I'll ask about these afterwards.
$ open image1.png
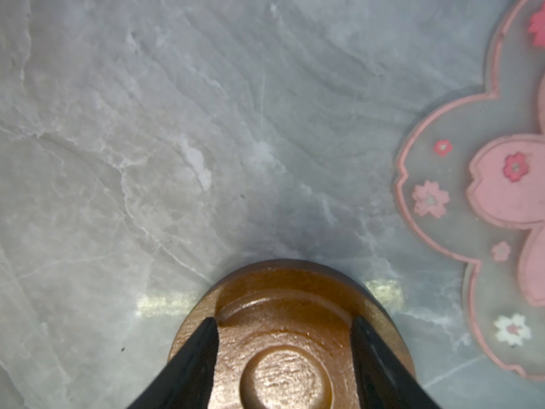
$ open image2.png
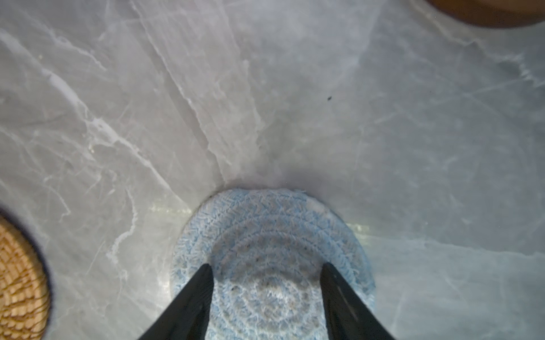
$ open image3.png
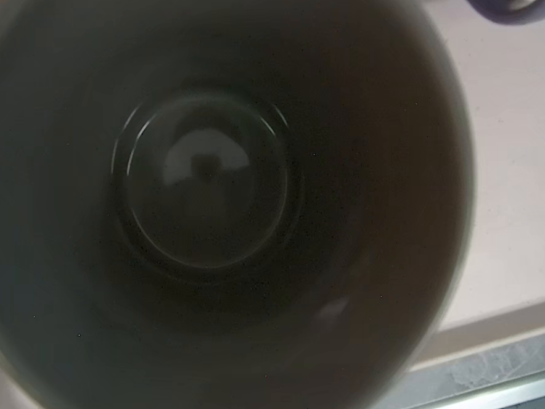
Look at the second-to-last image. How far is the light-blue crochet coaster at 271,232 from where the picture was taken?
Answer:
0.100 m
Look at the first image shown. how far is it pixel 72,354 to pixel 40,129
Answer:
0.106 m
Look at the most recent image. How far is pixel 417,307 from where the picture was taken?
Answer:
0.073 m
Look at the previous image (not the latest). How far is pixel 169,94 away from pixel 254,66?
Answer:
0.045 m
